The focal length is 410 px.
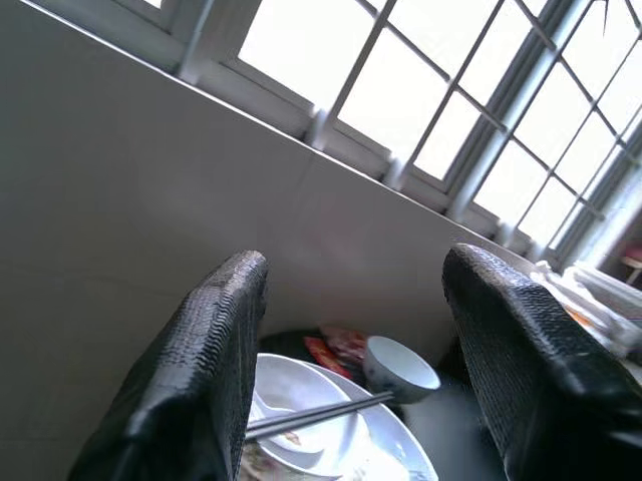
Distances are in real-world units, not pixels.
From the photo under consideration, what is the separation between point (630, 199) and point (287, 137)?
1.046m

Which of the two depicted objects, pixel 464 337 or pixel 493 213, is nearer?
pixel 464 337

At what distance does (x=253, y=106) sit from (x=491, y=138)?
49.6 centimetres

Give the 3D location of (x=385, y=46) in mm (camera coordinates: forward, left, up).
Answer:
(586, -97, 278)

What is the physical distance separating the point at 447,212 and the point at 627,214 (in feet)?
2.010

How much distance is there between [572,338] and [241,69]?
50.5cm

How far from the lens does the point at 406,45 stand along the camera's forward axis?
589mm

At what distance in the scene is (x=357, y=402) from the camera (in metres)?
0.371

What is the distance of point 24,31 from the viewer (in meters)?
0.320

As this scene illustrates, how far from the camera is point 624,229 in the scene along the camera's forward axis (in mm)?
1056

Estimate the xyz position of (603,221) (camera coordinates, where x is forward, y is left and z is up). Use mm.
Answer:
(1095, -778, 41)

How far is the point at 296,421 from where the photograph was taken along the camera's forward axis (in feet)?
1.001

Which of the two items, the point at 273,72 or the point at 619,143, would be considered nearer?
the point at 273,72

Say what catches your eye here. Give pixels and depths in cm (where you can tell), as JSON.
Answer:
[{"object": "small bowl", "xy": [400, 369]}, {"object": "white plate", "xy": [331, 436], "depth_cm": 36.1}]

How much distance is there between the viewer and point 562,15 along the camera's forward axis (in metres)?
0.742

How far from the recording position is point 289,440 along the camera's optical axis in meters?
0.346

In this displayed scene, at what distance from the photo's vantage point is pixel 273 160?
47.6 centimetres

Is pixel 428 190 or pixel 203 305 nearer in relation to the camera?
pixel 203 305
